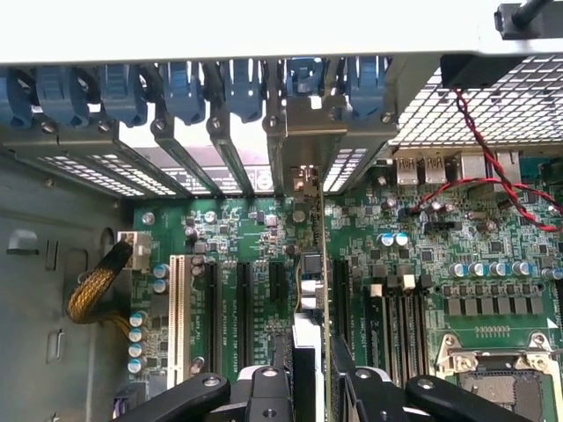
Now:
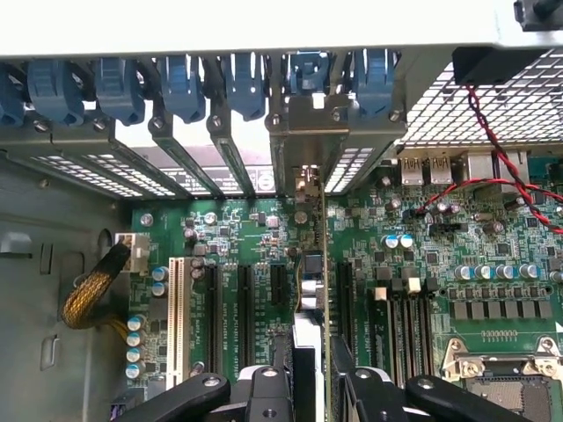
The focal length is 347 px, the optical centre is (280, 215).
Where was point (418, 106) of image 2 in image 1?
[410, 108]
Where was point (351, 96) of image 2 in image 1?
[345, 98]
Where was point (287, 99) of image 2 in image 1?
[284, 102]
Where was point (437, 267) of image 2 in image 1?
[432, 265]
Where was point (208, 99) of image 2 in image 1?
[207, 102]
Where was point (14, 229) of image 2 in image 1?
[21, 226]
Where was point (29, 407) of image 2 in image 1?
[36, 398]
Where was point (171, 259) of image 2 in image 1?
[171, 257]
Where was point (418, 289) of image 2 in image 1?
[412, 286]
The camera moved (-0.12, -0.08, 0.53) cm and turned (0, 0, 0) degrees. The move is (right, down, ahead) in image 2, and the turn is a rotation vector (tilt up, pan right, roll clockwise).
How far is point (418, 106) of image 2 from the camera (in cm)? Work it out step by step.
Same point in image 1: (410, 108)
Lens distortion: small
With the camera's turn undone = (410, 108) rotated by (0, 0, 0) degrees = (410, 108)
Shift in x = 410 - 418 = -8 px, too small to triangulate
Depth ~ 14.5 cm
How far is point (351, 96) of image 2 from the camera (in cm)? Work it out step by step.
Same point in image 1: (345, 98)
Lens distortion: small
With the camera's turn undone = (345, 98) rotated by (0, 0, 0) degrees = (345, 98)
Shift in x = 345 - 351 = -6 px, too small to triangulate
Depth ~ 11.7 cm
